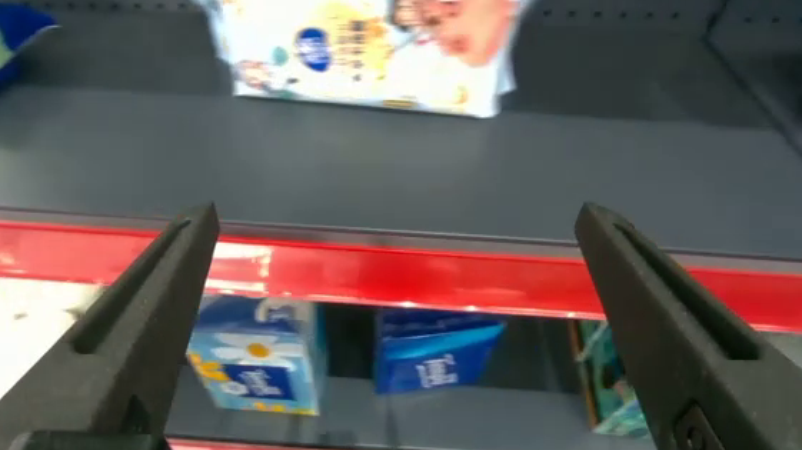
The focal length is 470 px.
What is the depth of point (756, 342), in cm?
7.9
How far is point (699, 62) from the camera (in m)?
0.43
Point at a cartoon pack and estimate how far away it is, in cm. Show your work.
Pixel: (360, 36)
Edge pixels: (218, 47), (509, 47)
Size in pixels = 509 - 218 = 291 px
True size: about 21.4 cm
Depth = focal length * true size / size in pixels = 470 * 21.4 / 291 = 34.6 cm
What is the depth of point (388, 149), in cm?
33.9
